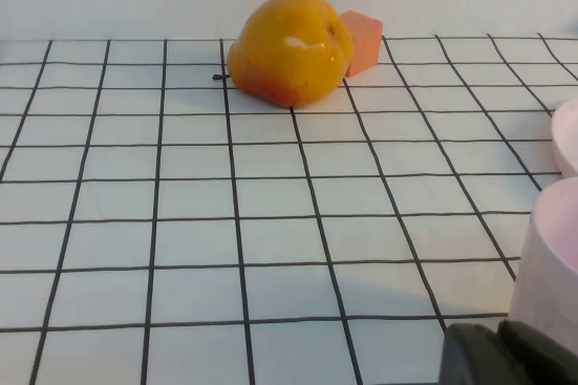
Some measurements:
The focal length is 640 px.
**Question:** What's the grasp width for the orange fruit? Reply in plain English.
**Answer:** Looks like 81 mm.

**Question:** Is the orange fruit nearer to the camera than the orange block, or the other way round? Reply in plain English.
**Answer:** The orange fruit, by the look of it.

**Question:** Please determine how far apart the orange block at (360,42) and the orange fruit at (290,48) are. Reply in plain English.
**Answer:** I get 93 mm.

